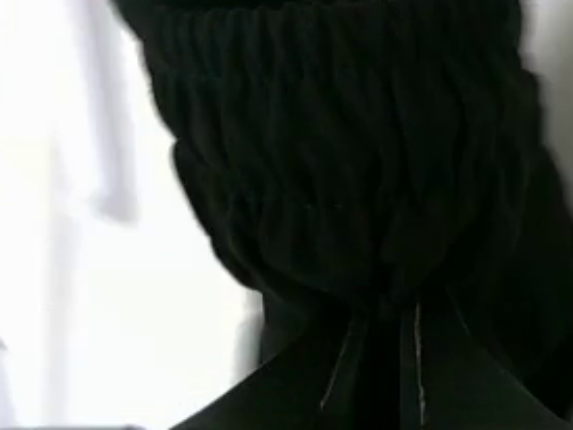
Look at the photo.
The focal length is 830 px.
Which is nearer to us in this shot, the point at column 178, row 195 or the point at column 532, row 408? Answer in JSON.
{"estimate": "point at column 532, row 408"}
What is the depth separation between the point at column 430, row 63 and the point at column 178, row 201, the farther of the two? Use meters. Answer in JSON.
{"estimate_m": 0.37}
Depth reading at the point at column 221, row 142? Use meters. Answer in JSON.
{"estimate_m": 0.13}
From this vantage point, how far off is the point at column 413, row 289? Use meters. Answer in JSON.
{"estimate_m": 0.12}
Is the point at column 488, row 199 less than 0.06 meters from the camera? Answer in JSON.
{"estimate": false}
